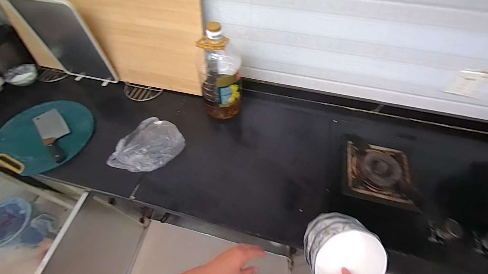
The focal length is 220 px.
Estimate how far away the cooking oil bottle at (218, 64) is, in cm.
78.8
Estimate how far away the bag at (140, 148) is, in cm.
77.6
